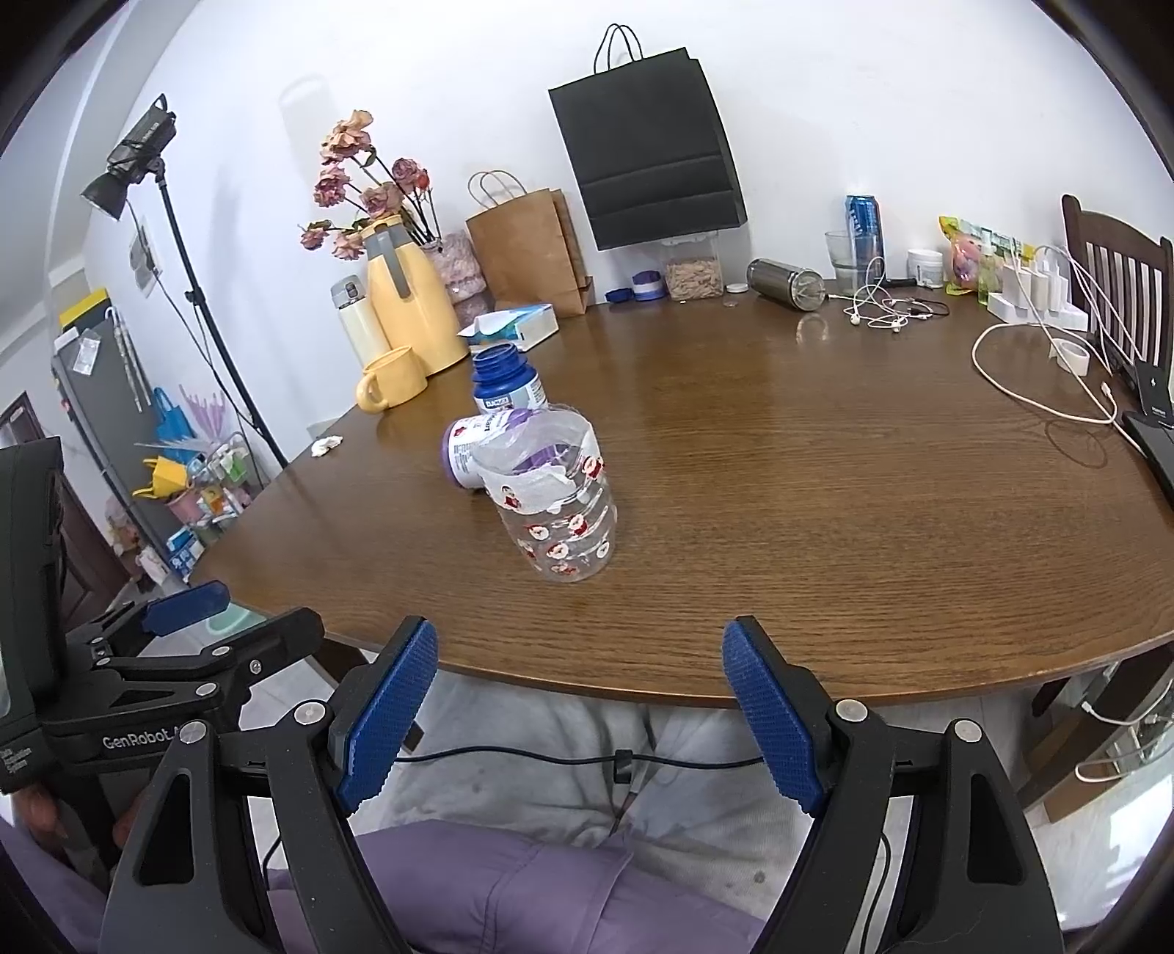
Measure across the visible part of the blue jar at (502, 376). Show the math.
Actual size: about 5.8 cm
Opposite edges: (473, 380), (536, 373)
Apparent size = sqrt((536 - 473)^2 + (380 - 373)^2) = 63 px
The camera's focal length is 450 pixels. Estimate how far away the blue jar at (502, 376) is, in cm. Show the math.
Distance from the camera = focal length * actual size / apparent size = 450 * 5.8 / 63 = 41.4 cm
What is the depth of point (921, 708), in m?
0.163
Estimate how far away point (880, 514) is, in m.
0.243
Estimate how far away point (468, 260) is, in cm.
81.3
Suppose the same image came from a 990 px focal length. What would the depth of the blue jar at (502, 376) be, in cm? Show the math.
Distance from the camera = focal length * actual size / apparent size = 990 * 5.8 / 63 = 91.1 cm
